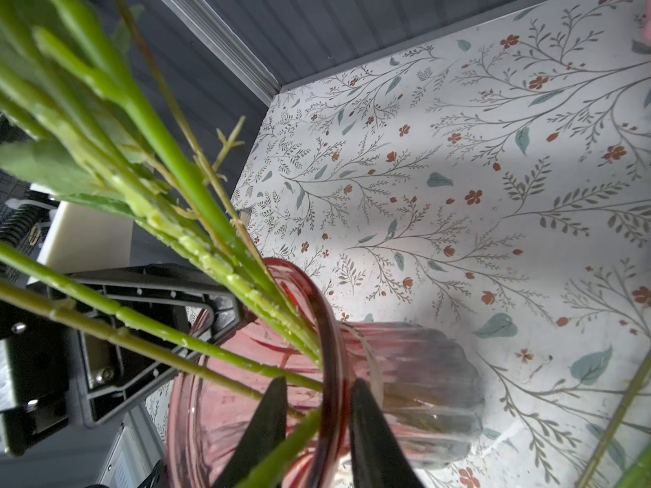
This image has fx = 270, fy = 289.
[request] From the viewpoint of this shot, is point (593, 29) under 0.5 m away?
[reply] Yep.
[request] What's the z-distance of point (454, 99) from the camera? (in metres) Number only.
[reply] 0.349
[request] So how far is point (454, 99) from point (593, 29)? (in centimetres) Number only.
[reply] 13.0
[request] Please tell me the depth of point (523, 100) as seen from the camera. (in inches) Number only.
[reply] 11.7
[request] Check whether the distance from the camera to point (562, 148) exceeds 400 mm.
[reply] Nope.
